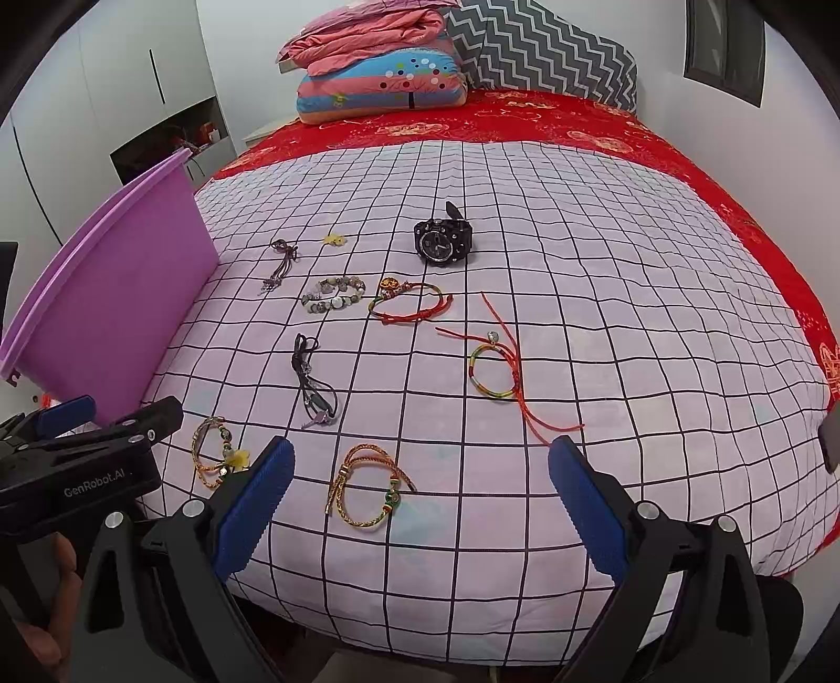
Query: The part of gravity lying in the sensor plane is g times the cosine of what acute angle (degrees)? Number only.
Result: 51
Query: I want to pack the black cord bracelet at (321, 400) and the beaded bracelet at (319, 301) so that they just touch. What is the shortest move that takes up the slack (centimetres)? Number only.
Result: 4
